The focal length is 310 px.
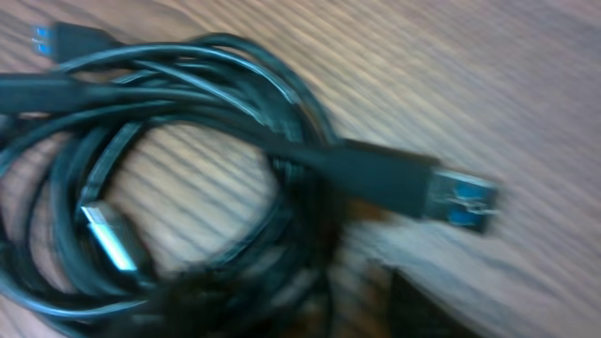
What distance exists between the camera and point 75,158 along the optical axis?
0.118 m

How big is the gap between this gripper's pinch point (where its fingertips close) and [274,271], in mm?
15

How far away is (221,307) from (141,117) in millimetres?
78

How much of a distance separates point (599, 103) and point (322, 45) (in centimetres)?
11.0

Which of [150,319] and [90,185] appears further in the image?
[90,185]

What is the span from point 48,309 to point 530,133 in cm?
18.9

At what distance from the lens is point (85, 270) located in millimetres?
110

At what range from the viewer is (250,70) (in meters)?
0.115

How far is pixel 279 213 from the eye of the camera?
10.9 cm

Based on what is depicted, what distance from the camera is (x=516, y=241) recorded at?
0.358ft

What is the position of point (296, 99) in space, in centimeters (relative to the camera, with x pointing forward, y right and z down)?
(11.5, -0.1, -2.6)

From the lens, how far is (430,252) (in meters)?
0.111

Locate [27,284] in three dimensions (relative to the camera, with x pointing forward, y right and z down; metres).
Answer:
(0.115, -0.103, 0.044)

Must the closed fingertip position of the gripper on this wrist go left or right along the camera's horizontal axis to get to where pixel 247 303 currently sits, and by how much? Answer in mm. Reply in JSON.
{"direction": "left", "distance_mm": 17}

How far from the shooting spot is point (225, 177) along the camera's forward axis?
0.122 m

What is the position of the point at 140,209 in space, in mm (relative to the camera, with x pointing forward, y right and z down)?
(122, -63, 17)

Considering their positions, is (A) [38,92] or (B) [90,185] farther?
(B) [90,185]

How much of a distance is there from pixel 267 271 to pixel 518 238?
9.2 cm

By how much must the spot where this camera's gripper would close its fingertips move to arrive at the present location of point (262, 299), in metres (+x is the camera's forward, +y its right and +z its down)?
(0.011, -0.012, 0.011)

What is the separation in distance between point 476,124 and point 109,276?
0.151 meters

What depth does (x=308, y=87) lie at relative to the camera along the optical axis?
4.94 inches

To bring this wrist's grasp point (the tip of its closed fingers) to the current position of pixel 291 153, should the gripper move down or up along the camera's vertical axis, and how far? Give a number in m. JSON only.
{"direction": "up", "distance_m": 0.040}

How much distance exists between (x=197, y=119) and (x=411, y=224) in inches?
3.63

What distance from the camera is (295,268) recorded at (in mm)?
106

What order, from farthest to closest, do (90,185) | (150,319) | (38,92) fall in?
1. (90,185)
2. (38,92)
3. (150,319)

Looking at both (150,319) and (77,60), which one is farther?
(77,60)

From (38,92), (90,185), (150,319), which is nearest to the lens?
(150,319)
